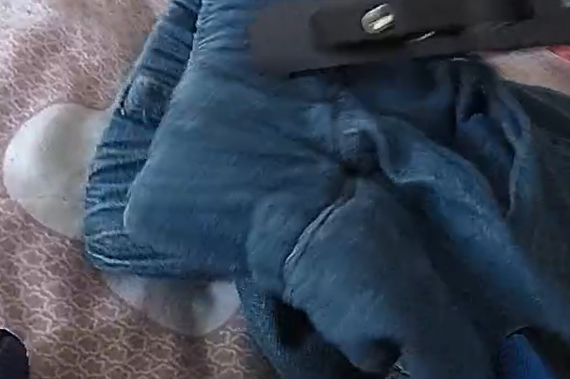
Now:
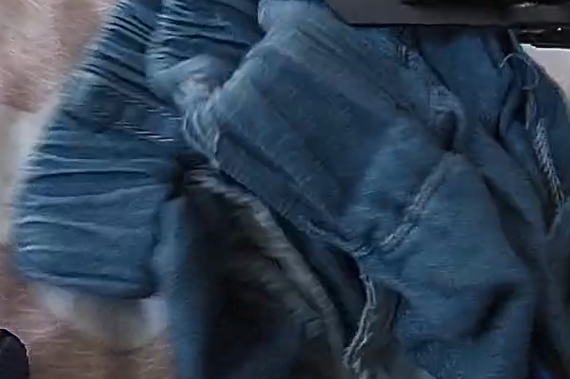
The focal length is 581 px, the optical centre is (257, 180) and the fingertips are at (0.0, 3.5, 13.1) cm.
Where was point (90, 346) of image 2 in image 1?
[163, 332]
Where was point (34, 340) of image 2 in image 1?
[107, 328]
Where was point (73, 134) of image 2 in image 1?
[129, 133]
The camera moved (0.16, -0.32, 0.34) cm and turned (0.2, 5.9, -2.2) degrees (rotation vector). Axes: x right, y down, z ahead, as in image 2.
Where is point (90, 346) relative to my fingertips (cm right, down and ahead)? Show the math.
In image 1: (163, 332)
Lens distortion: too large to triangulate
Estimated depth ≈ 12.3 cm
Right of the camera ≈ -3.8 cm
Down from the camera ≈ 3.7 cm
From the fingertips = (right, down, depth) - fingertips = (-3.8, 3.7, 12.3) - (0.0, 3.5, 13.1) = (-3.8, 0.2, -0.8) cm
Between the fingers? maybe
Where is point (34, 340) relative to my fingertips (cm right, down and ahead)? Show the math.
In image 1: (107, 328)
Lens distortion: too large to triangulate
Estimated depth ≈ 11.7 cm
Right of the camera ≈ -4.9 cm
Down from the camera ≈ 3.5 cm
From the fingertips = (right, down, depth) - fingertips = (-4.9, 3.5, 11.7) - (0.0, 3.5, 13.1) = (-4.9, 0.0, -1.4) cm
Between the fingers? maybe
